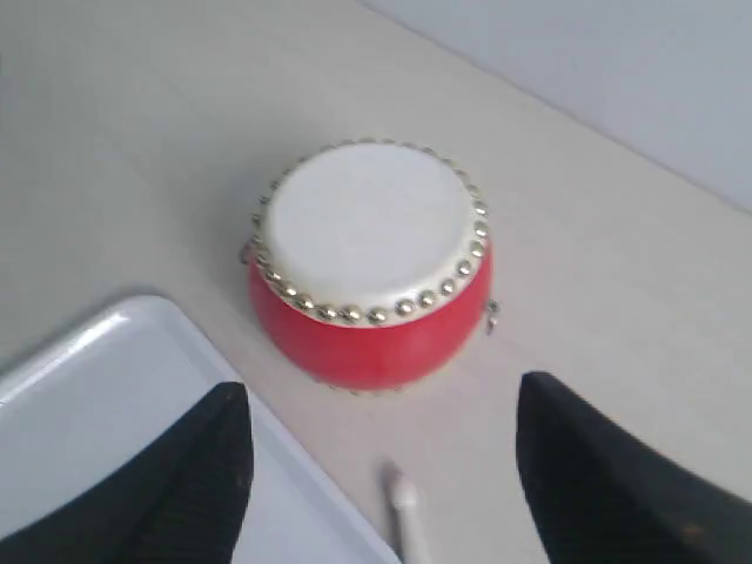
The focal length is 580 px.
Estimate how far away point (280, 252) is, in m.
0.279
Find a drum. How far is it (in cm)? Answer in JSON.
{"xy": [367, 253], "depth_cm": 27.4}
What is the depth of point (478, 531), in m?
0.305
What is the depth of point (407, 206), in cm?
29.0
